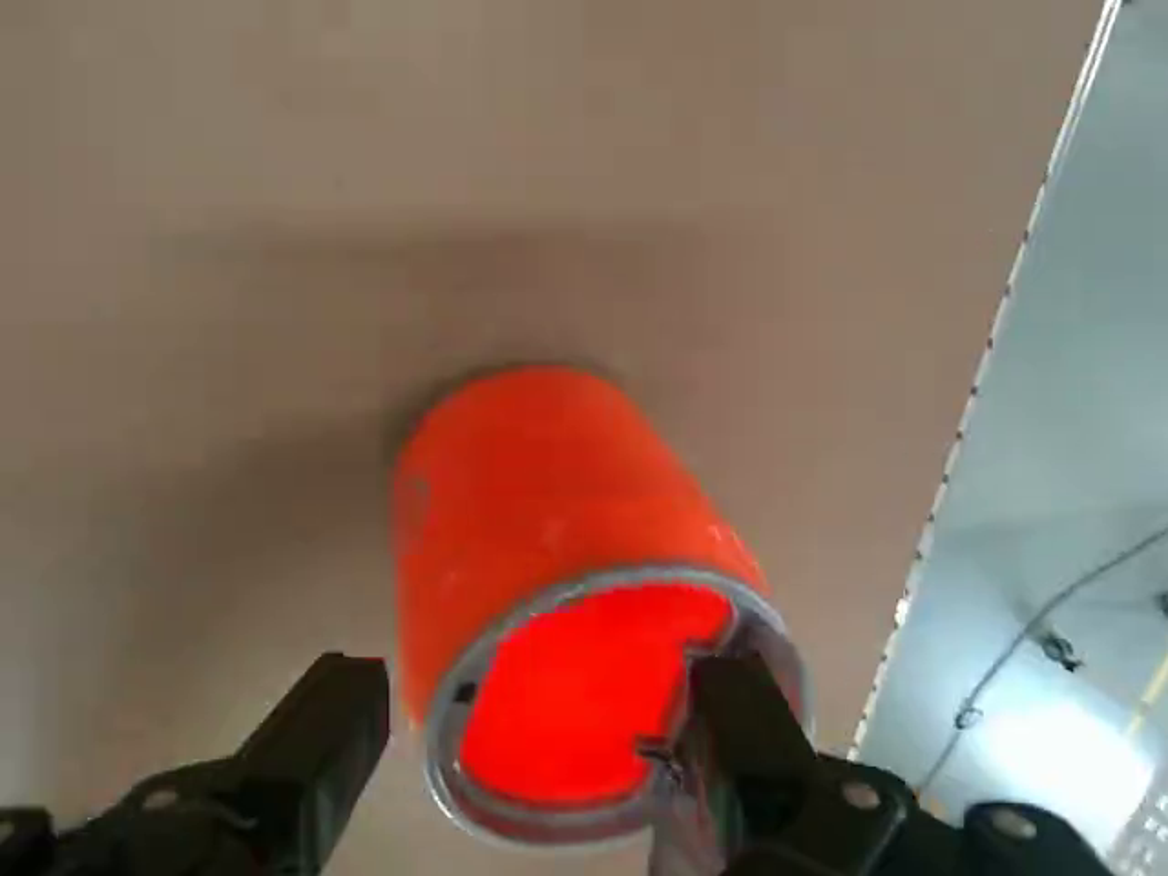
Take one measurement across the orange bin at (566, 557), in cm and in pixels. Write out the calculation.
True size ≈ 20.2 cm
Opposite edges: (411, 440), (642, 739)
Size in the image = √((642 - 411)² + (739 - 440)²) = 378 px
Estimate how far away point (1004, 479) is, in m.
1.682
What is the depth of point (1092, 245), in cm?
146.1
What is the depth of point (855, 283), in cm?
47.0
